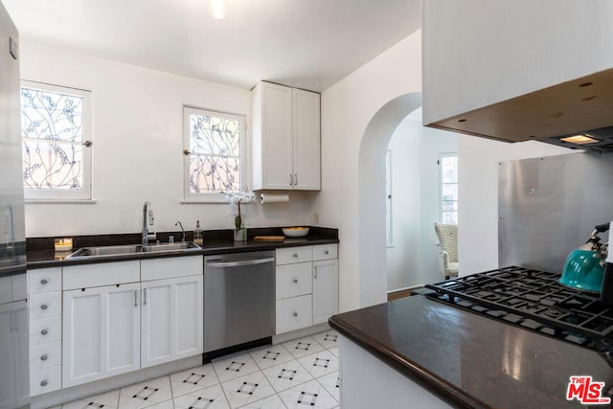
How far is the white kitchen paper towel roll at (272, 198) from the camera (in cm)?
300.8
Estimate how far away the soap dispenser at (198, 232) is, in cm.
265.6
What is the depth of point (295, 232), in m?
3.00
